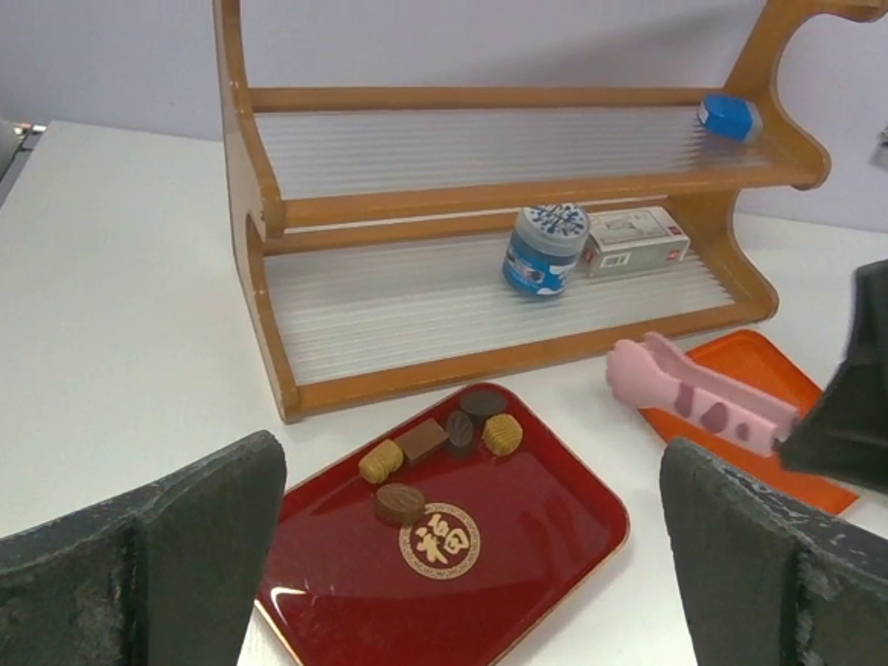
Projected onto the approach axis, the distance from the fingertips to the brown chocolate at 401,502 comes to 13 cm.
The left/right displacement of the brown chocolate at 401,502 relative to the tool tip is 6 cm to the left.
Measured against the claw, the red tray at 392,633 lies left.
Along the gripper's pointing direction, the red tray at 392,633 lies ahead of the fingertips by 5 cm.
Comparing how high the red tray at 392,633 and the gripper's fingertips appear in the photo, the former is lower.
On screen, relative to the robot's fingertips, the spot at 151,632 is lower.
